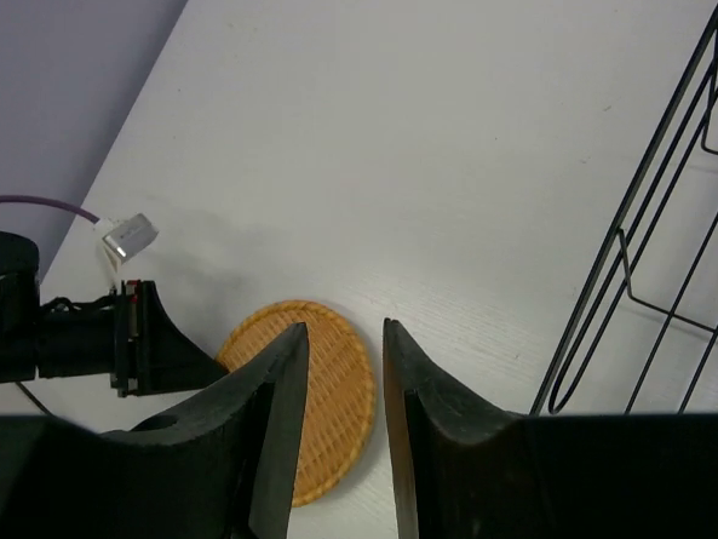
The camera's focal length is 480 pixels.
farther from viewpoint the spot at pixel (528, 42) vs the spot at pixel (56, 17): spot at pixel (56, 17)
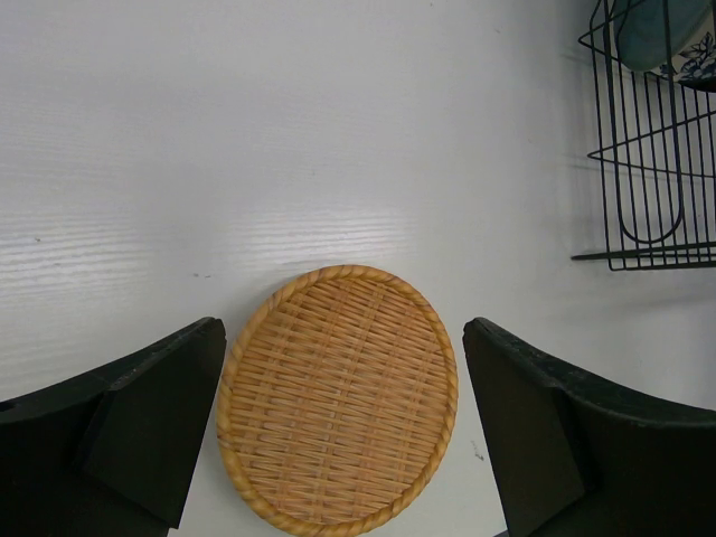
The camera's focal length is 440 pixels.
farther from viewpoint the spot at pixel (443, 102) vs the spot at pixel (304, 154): spot at pixel (443, 102)
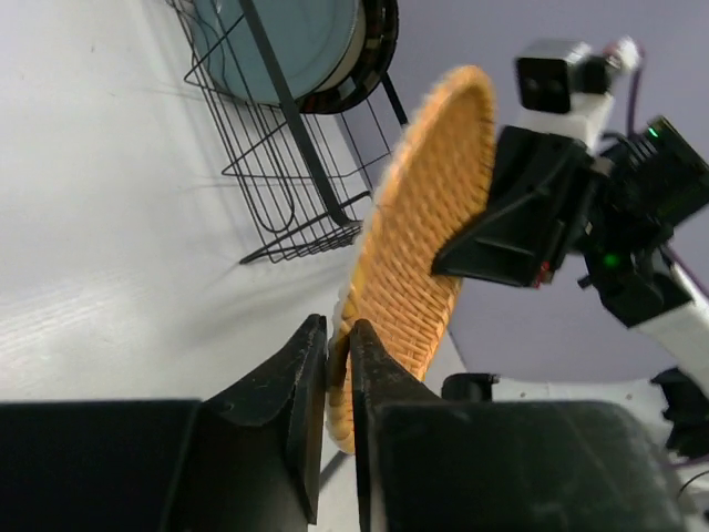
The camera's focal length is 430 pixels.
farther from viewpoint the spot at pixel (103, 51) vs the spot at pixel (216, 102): spot at pixel (216, 102)
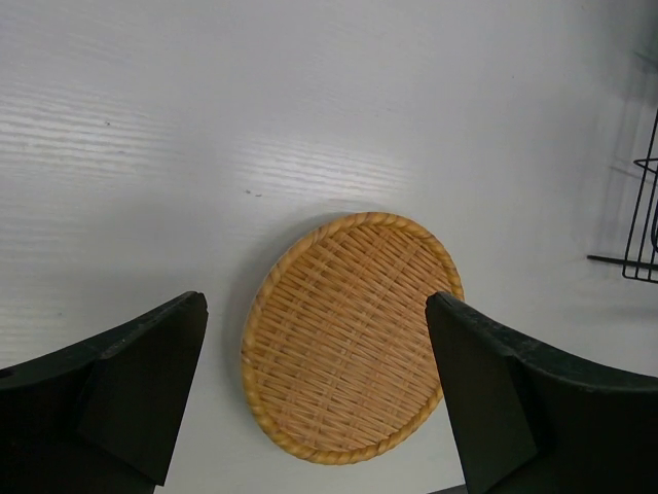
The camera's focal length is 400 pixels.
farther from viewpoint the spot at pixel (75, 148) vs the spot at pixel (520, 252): spot at pixel (520, 252)
